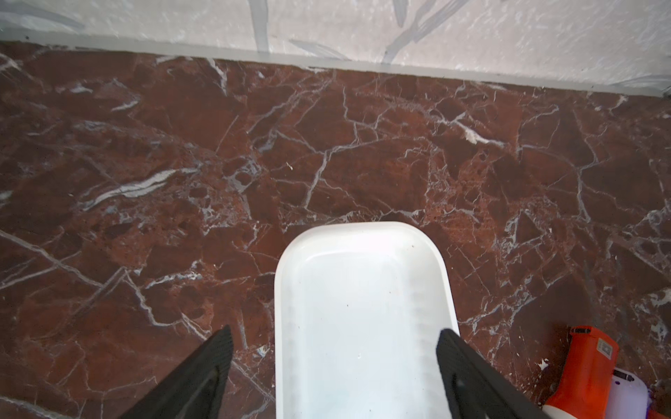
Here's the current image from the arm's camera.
The depth of the point at (558, 93) exceeds that of the point at (245, 205) by 124 mm.
The actual distance between the point at (245, 205) and the point at (318, 176) is close to 98 mm.
Looking through the camera, the point at (516, 269) is about 312 mm away.
Along the camera's viewing axis, the point at (396, 46) is 378 mm out.
